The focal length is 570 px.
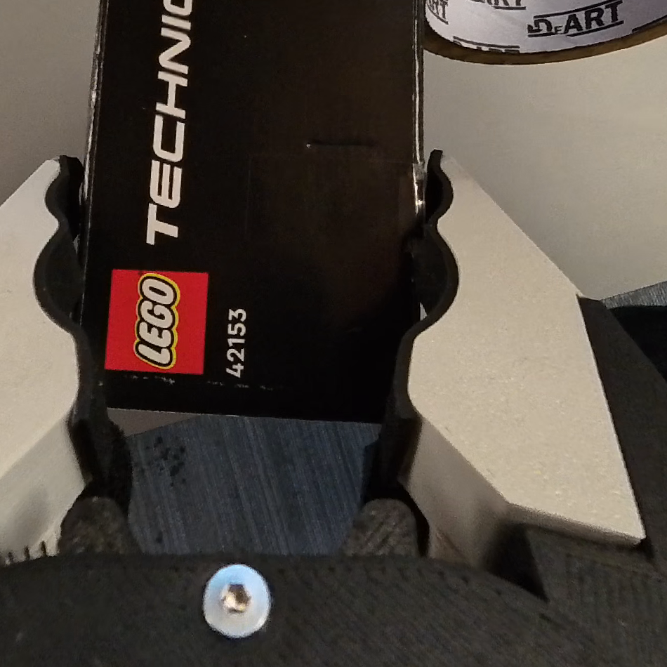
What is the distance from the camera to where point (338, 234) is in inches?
4.42

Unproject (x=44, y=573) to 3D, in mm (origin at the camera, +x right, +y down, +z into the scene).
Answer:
(-27, 21, 55)

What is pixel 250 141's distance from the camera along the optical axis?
10.8 cm

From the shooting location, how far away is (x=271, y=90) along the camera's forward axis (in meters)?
0.108

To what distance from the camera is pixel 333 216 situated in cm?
11.2

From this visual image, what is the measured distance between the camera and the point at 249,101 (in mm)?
107

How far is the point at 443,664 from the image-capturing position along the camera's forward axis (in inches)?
2.18

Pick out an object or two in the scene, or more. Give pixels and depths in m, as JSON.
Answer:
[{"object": "long black toy box", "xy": [258, 117], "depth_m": 0.108}, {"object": "table", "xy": [602, 175], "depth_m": 0.505}]

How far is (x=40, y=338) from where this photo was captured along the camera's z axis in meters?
0.078

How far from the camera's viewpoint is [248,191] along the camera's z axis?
0.358 feet
